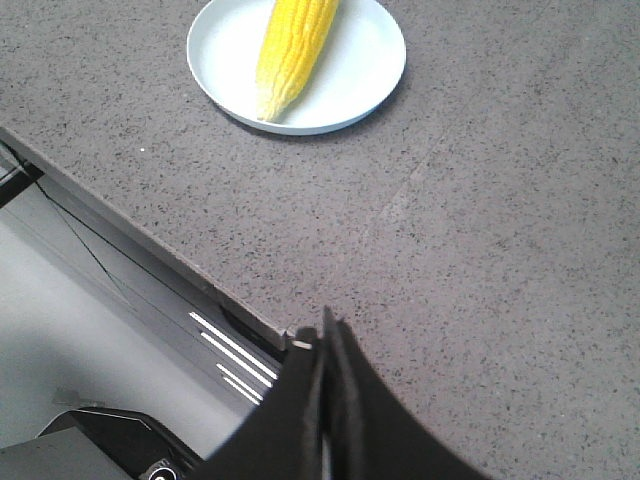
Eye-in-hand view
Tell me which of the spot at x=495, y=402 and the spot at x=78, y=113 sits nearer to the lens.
the spot at x=495, y=402
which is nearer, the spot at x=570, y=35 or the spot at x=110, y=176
the spot at x=110, y=176
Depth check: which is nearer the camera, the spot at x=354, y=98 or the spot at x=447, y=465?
the spot at x=447, y=465
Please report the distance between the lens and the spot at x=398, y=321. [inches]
around 12.8 in
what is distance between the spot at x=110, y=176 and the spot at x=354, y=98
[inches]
around 8.0 in
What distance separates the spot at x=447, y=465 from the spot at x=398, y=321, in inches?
around 10.5 in
